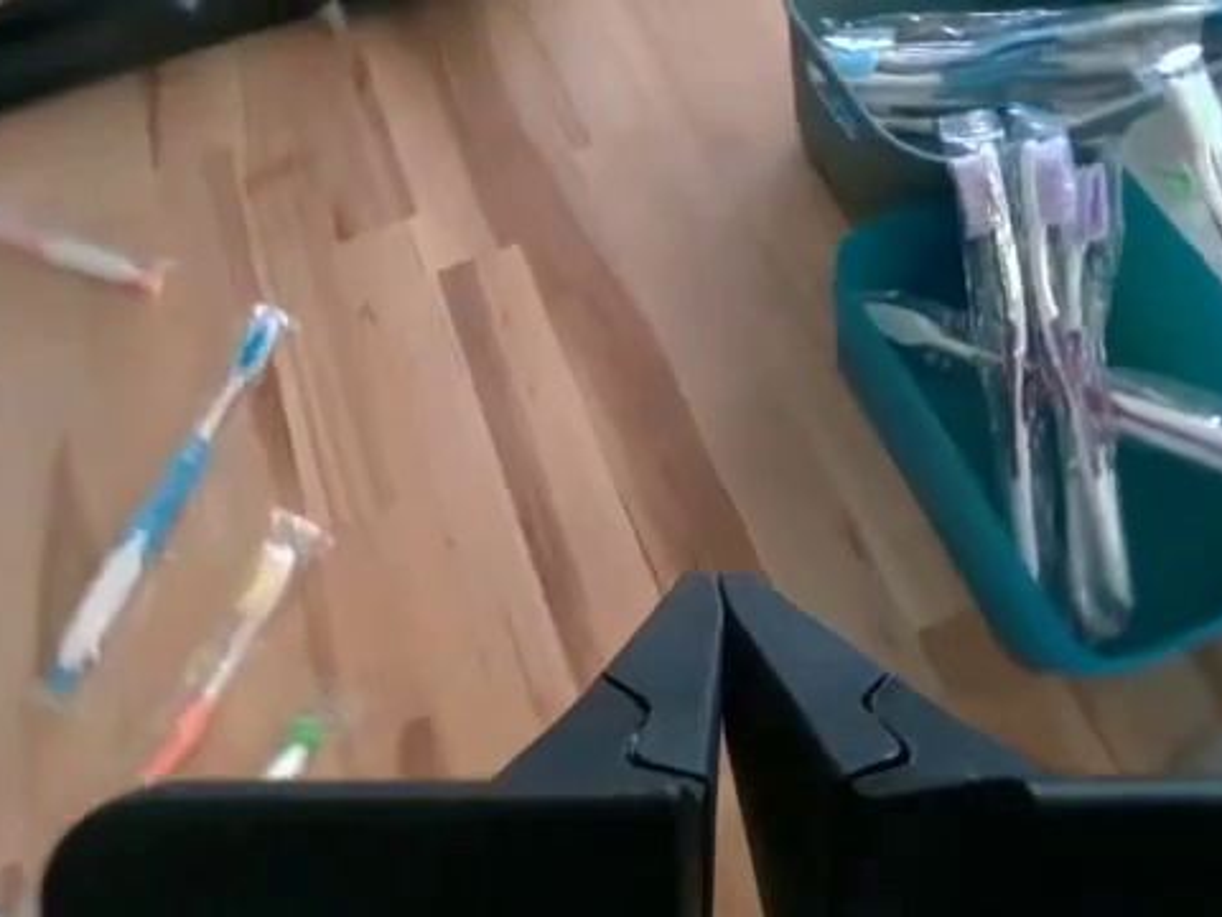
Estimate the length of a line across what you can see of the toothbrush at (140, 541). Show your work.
True size ≈ 19.4 cm
Endpoints: (51, 691), (280, 309)
Apparent size = √((280 − 51)² + (691 − 309)²) = 445 px
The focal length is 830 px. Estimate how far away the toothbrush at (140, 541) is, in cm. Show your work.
Depth = focal length × true size ÷ apparent size = 830 × 19.4 ÷ 445 = 36.2 cm
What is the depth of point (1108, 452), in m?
0.297
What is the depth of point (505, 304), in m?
0.402
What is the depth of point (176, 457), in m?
0.378
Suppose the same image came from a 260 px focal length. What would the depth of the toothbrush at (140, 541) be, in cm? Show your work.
Depth = focal length × true size ÷ apparent size = 260 × 19.4 ÷ 445 = 11.3 cm
